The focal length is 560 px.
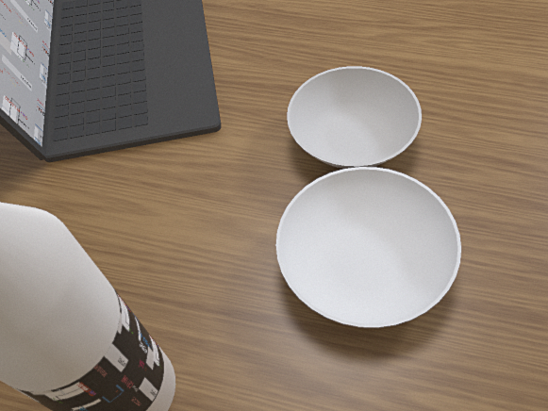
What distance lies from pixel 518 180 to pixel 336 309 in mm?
253

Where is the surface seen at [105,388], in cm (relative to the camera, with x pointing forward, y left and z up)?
(39.2, 11.5, -12.6)

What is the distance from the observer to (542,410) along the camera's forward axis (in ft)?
1.527

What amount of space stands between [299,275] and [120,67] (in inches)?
15.06

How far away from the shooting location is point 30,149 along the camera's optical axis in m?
0.646

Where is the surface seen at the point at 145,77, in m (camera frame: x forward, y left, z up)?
(0.719, 0.161, 0.161)

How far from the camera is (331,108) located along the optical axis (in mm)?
666

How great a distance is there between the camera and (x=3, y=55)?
639 mm

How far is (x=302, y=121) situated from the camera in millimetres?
643

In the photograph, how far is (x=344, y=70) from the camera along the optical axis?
0.656 meters

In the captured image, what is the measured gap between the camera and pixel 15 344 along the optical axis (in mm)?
302

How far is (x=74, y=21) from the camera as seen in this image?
79.5 centimetres

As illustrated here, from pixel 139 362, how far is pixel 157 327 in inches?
4.87

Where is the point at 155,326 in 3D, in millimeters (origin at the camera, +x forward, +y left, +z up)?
(544, 113, -116)

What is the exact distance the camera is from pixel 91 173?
0.656 m
